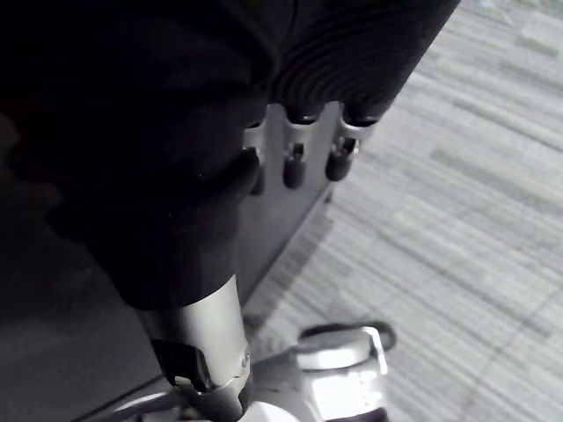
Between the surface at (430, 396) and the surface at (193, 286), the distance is 0.607 meters.
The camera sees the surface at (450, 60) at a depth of 0.641 meters.
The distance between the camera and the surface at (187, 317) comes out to 0.071 meters.
